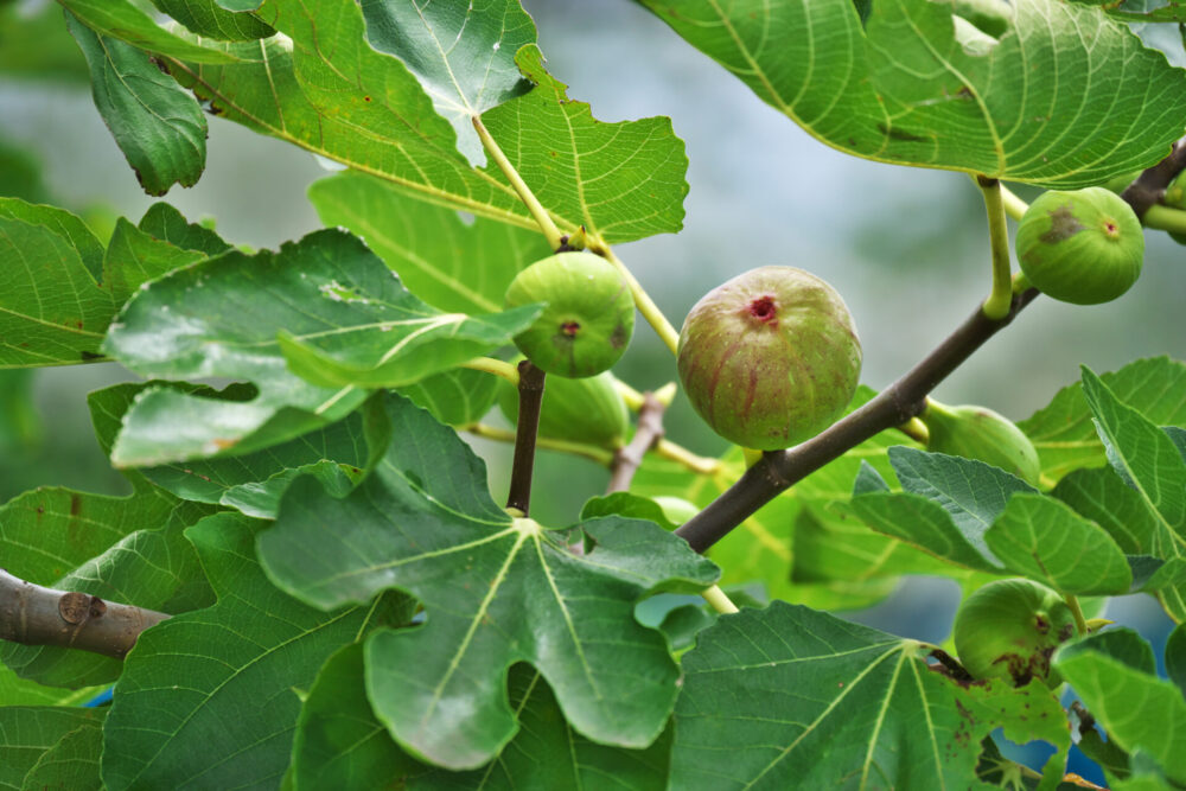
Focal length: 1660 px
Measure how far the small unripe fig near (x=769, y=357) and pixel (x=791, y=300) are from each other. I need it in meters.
0.016 meters.
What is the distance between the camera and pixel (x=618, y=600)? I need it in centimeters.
34.8 centimeters.
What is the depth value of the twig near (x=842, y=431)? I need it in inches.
15.9 inches.
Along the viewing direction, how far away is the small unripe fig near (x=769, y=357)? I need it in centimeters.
37.9 centimeters.
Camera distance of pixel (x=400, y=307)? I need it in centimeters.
36.1 centimeters.
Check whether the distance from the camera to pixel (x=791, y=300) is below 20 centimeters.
No.
